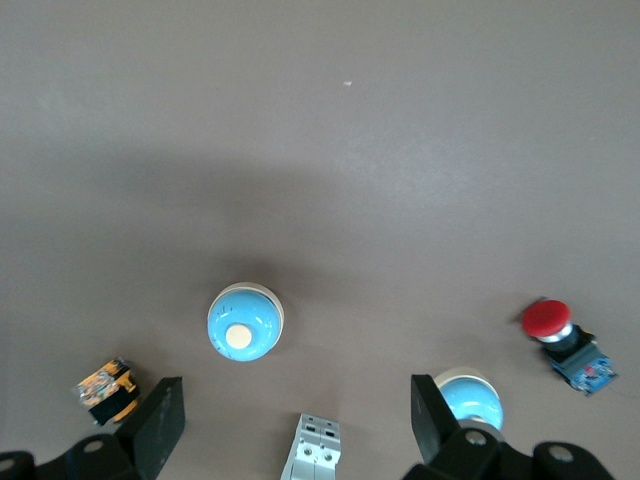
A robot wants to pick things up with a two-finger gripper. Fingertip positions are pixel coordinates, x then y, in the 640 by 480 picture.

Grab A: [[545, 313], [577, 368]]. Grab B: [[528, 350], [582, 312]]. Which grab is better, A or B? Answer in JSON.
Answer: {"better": "B", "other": "too_narrow"}

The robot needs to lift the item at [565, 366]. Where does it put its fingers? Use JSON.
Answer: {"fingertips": [[533, 362], [590, 319]]}

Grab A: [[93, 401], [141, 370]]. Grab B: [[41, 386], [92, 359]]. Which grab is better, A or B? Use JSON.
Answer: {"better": "A", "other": "finger_hits_object"}

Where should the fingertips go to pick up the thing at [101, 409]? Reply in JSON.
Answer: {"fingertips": [[94, 351], [139, 419]]}

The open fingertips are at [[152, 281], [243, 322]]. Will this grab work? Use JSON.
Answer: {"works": false, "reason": "finger_hits_object"}

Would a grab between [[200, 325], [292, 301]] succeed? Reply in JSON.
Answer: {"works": true}

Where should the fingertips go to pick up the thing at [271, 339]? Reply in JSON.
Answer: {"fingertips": [[203, 294], [290, 341]]}

